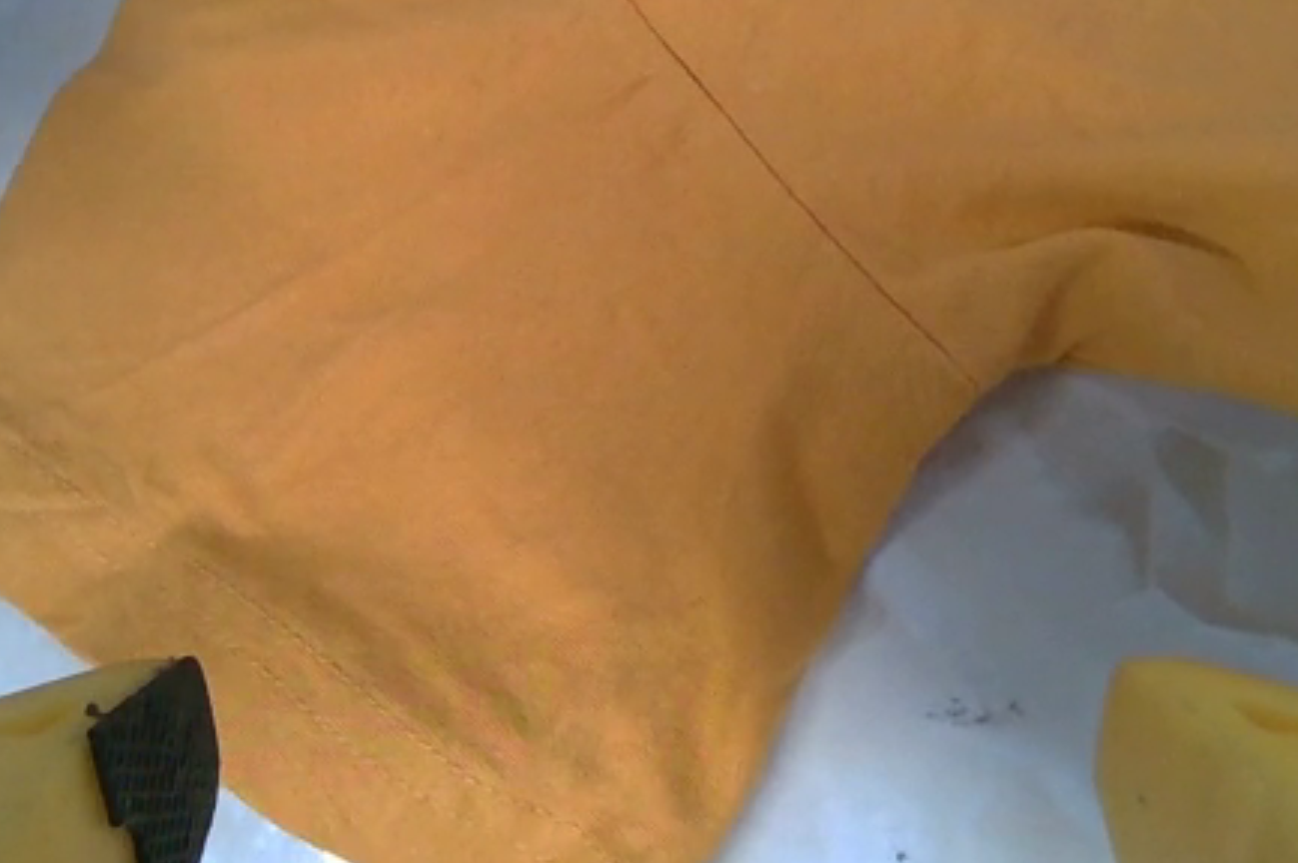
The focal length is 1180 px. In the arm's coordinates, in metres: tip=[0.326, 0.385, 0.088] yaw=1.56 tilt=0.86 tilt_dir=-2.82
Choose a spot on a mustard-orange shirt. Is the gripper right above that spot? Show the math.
Mustard-orange shirt: at (738, 142)
Spot straight below the gripper: (844, 710)
Gap right in the picture ≈ -0.012 m
Gap up in the picture ≈ 0.086 m
Picture right, in the arm's axes = (cos(yaw), sin(yaw)) = (cos(1.56), sin(1.56)) = (0.011, 1.000)
Picture up, in the arm's axes = (-sin(yaw), cos(yaw)) = (-1.000, 0.011)
Move = gap right * picture right + gap up * picture up = -0.012 * (0.011, 1.000) + 0.086 * (-1.000, 0.011) = (-0.086, -0.011) m
Target = tip + move = (0.326, 0.385) + (-0.086, -0.011) = (0.240, 0.374) m
Length of the move = sqrt((-0.086)^2 + (-0.011)^2) = 0.087 m
Lined up (within 0.02 m)? 0.087 >= 0.02, so no
